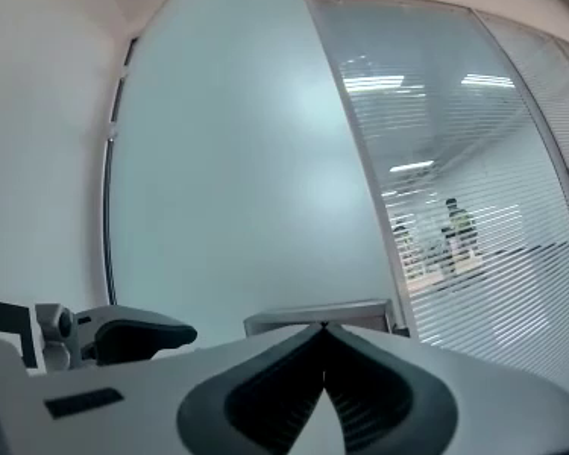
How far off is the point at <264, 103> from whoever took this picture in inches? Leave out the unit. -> 29.1
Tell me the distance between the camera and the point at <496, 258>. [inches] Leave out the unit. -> 22.8
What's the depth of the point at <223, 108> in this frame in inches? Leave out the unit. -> 29.6
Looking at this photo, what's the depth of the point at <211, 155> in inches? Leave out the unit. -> 28.7
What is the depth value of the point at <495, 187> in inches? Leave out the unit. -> 24.0
